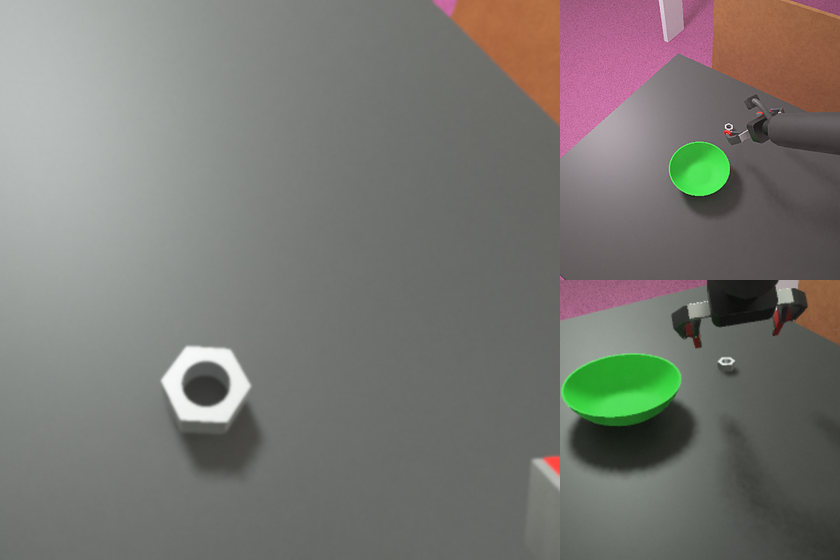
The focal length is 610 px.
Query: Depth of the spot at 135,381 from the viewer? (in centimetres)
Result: 21 centimetres.
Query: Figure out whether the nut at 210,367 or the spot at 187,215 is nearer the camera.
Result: The nut at 210,367.
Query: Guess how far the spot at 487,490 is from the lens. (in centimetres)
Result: 21 centimetres.
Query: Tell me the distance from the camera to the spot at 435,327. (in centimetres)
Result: 24 centimetres.
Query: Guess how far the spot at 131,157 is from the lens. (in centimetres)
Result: 27 centimetres.
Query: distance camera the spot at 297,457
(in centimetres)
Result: 21 centimetres.
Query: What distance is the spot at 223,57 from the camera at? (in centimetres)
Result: 31 centimetres.
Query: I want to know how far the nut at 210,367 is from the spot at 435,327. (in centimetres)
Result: 9 centimetres.
